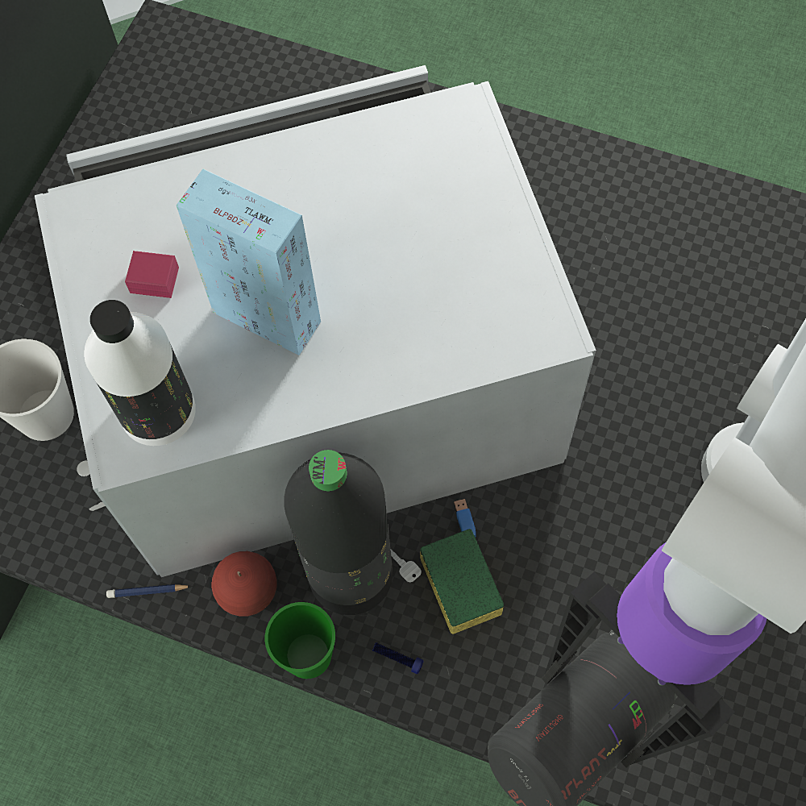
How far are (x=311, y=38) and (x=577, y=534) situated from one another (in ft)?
5.124

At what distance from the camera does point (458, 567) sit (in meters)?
1.235

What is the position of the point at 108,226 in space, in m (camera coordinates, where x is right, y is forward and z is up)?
(-0.276, 1.142, 0.165)

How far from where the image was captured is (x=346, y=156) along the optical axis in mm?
1168

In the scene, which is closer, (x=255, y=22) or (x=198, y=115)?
(x=198, y=115)

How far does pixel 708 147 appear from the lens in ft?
7.814

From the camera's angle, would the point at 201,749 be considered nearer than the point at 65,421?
No

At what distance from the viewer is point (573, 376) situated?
1109mm

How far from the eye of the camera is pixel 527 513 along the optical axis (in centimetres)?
129.5

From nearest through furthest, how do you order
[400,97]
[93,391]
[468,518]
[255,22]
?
1. [93,391]
2. [468,518]
3. [400,97]
4. [255,22]

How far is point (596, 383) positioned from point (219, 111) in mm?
551

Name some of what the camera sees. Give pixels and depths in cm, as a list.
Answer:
- block (151, 274): 109.3 cm
- key (407, 568): 127.0 cm

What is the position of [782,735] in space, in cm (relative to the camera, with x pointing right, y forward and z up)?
(37.2, 119.7, -32.6)

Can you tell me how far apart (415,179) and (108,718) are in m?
1.183

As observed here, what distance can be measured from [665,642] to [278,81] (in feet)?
3.465

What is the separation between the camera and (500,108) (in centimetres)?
151.0

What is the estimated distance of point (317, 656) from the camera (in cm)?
123.4

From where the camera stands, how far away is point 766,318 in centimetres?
138.3
